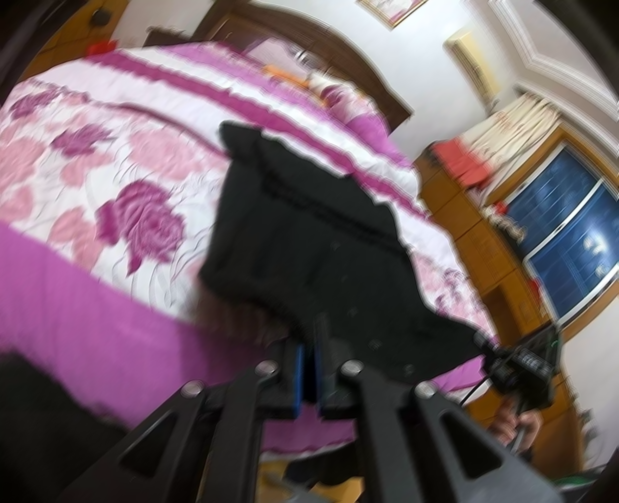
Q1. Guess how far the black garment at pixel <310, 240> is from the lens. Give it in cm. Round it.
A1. 32

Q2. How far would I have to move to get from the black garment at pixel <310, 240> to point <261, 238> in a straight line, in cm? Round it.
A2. 8

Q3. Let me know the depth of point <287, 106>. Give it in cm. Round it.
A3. 72

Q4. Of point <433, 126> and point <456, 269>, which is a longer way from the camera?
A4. point <433, 126>

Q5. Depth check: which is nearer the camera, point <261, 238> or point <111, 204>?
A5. point <111, 204>

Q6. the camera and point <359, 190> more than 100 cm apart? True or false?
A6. False.

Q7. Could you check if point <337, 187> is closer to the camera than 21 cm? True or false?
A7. False.

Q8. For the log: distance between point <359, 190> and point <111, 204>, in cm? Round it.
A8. 49

